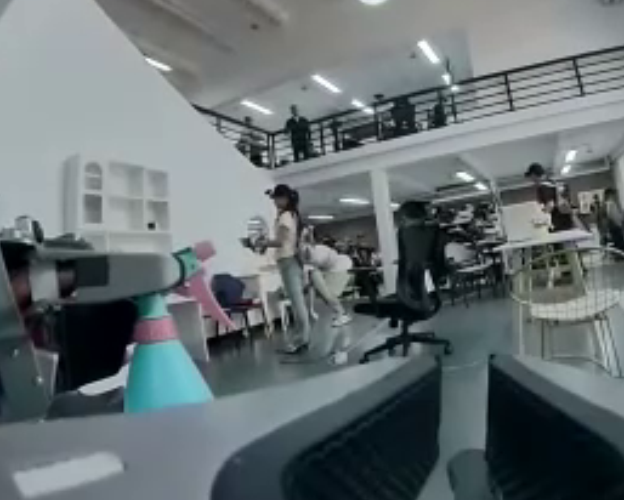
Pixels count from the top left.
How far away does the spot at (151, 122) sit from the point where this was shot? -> 12.9 ft
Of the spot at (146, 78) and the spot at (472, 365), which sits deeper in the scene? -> The spot at (146, 78)
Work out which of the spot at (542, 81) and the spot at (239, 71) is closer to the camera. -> The spot at (542, 81)
